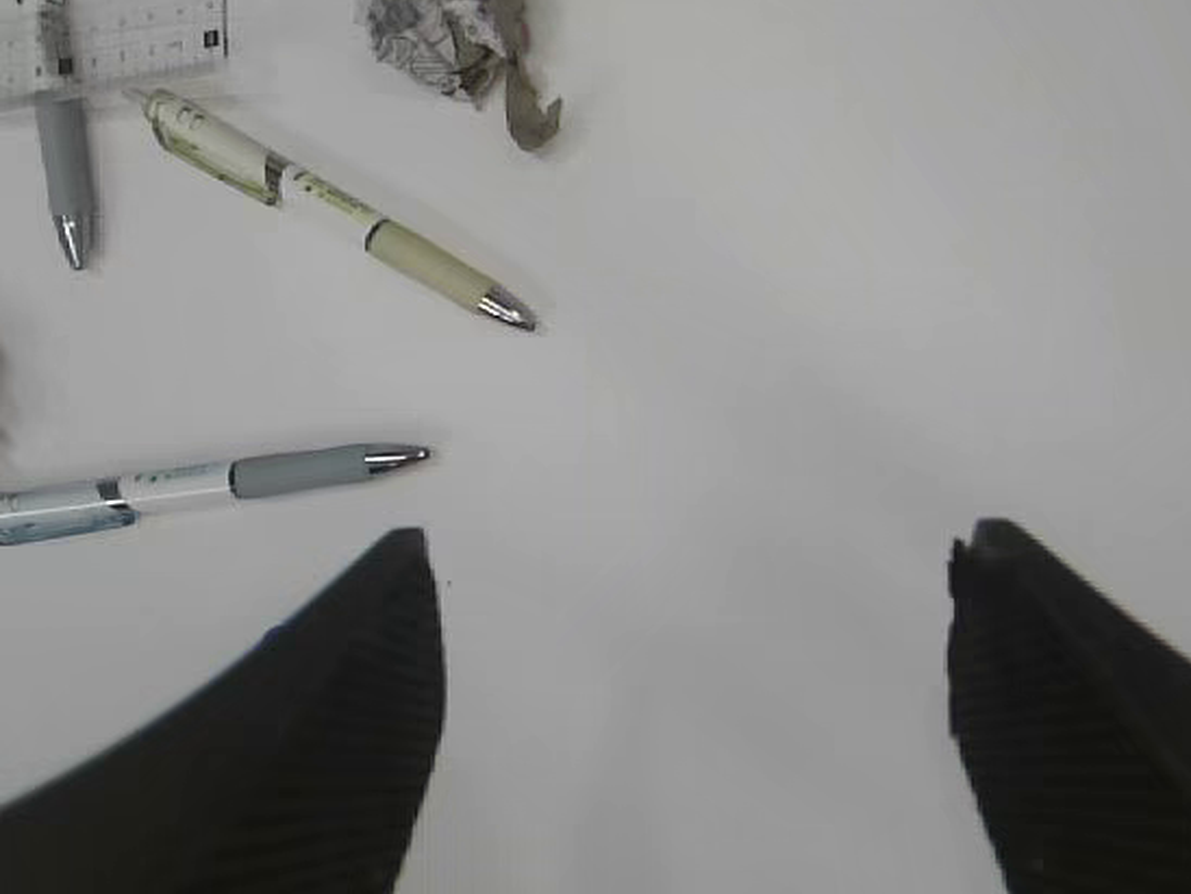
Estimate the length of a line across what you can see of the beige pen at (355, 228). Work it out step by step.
Real span ≈ 14.6 cm
Opposite edges: (131, 97), (529, 330)
Span in pixels = √((529 − 131)² + (330 − 97)²) = 461 px
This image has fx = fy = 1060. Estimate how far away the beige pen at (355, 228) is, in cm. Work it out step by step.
Distance = focal length × real span / span in pixels = 1060 × 14.6 / 461 = 33.6 cm
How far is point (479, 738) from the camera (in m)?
0.300
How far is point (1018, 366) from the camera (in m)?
0.299
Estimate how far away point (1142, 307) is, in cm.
29.8
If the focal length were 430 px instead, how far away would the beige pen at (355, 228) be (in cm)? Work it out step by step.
Distance = focal length × real span / span in pixels = 430 × 14.6 / 461 = 13.6 cm
